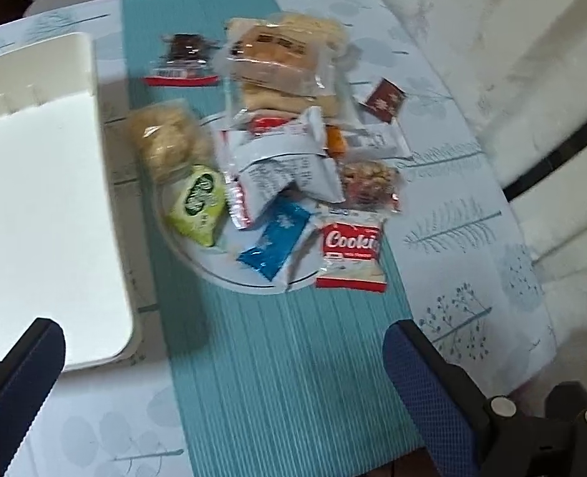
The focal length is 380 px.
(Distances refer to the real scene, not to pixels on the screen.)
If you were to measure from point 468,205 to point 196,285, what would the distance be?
0.323m

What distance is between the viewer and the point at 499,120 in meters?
0.431

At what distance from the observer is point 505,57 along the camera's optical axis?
36.2 centimetres

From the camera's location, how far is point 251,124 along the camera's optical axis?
0.372m

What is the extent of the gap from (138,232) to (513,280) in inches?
16.50

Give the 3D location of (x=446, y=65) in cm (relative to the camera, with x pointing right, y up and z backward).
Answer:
(23.1, 23.8, -48.3)

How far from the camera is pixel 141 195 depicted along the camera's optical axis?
0.342 m

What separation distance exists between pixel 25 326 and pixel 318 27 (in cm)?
46.1

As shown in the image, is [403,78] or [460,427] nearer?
[460,427]

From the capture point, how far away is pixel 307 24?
42.5 cm

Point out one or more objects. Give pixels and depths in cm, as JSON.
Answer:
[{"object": "plate", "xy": [210, 269], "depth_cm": 33.2}, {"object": "red cookie pack", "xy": [350, 250], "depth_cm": 35.6}, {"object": "small maroon sachet", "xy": [385, 100], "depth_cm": 43.6}, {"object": "pale round cake", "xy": [163, 140], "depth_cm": 33.1}, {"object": "table", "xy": [460, 228], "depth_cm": 41.3}, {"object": "blue wrapper", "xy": [276, 241], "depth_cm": 33.5}]

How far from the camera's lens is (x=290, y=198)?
0.356 m

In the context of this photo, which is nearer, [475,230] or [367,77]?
[475,230]

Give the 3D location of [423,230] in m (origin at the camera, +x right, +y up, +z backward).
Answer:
(0.142, 0.007, -0.400)

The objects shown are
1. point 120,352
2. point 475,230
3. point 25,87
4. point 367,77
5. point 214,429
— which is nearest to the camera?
point 120,352

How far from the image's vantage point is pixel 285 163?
0.318m

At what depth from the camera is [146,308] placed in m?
0.306

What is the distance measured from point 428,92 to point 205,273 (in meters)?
0.390
